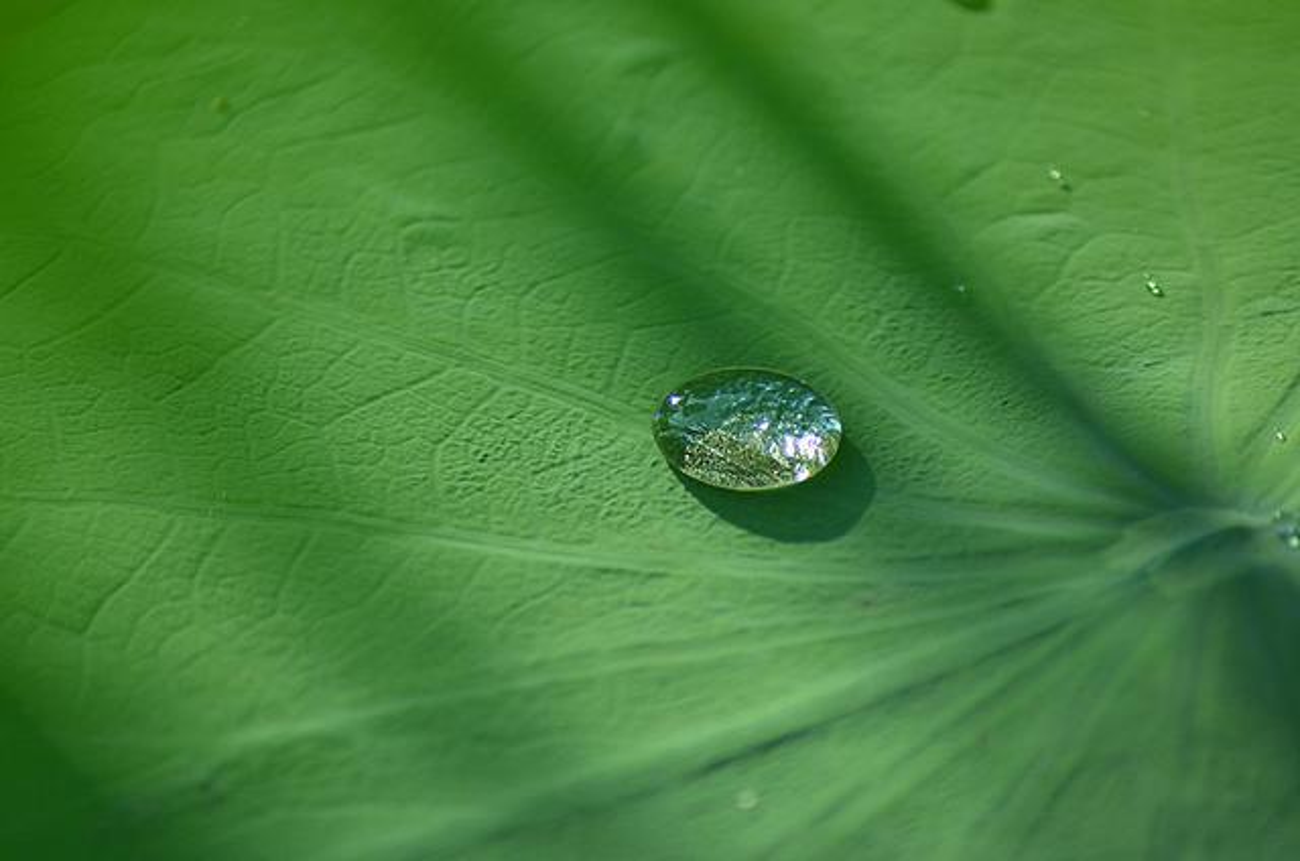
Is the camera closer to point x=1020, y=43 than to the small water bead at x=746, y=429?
nope
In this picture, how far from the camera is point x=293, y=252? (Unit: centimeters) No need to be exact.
Around 17cm.
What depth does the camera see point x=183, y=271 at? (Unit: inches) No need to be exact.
Approximately 7in.
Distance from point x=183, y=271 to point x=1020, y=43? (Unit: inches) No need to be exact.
Approximately 3in.
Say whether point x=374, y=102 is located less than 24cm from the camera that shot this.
yep
